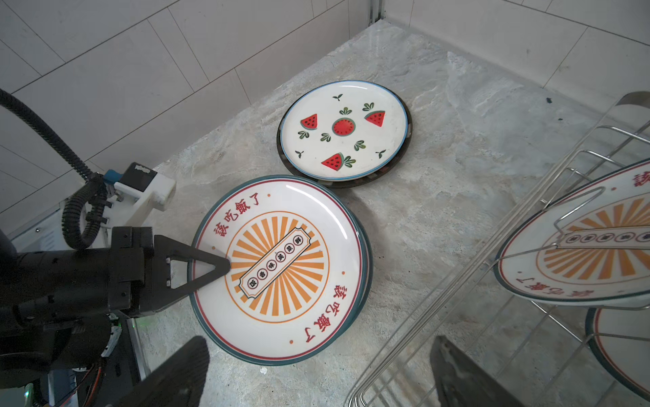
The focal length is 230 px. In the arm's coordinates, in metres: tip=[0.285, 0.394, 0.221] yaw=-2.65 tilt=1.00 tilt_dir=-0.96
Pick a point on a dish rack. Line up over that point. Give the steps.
Dish rack: at (522, 338)
Where the gripper would land: (340, 356)
Offset right in the picture ≈ 0.197 m
Offset up in the picture ≈ 0.015 m
Picture right, in the arm's axes = (cos(yaw), sin(yaw)) = (cos(-2.65), sin(-2.65)) = (-0.882, -0.472)
Picture up, in the arm's axes = (-sin(yaw), cos(yaw)) = (0.472, -0.882)
Move = offset right × picture right + offset up × picture up = 0.197 × (-0.882, -0.472) + 0.015 × (0.472, -0.882) = (-0.167, -0.106) m
Goal = tip + move = (0.285, 0.394) + (-0.167, -0.106) = (0.118, 0.288) m
Distance to move = √((-0.167)² + (-0.106)²) = 0.198 m
Lined up before the move (within 0.02 m)? 0.198 ≥ 0.02, so no
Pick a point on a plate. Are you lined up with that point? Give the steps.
Plate: at (344, 130)
Where the gripper would land: (340, 356)
Offset right in the picture ≈ 0.028 m
Offset up in the picture ≈ 0.311 m
Picture right, in the arm's axes = (cos(yaw), sin(yaw)) = (cos(-2.65), sin(-2.65)) = (-0.882, -0.472)
Picture up, in the arm's axes = (-sin(yaw), cos(yaw)) = (0.472, -0.882)
Move = offset right × picture right + offset up × picture up = 0.028 × (-0.882, -0.472) + 0.311 × (0.472, -0.882) = (0.122, -0.288) m
Goal = tip + move = (0.285, 0.394) + (0.122, -0.288) = (0.407, 0.106) m
Distance to move = √(0.122² + (-0.288)²) = 0.313 m
Lined up (within 0.02 m)? 0.313 ≥ 0.02, so no
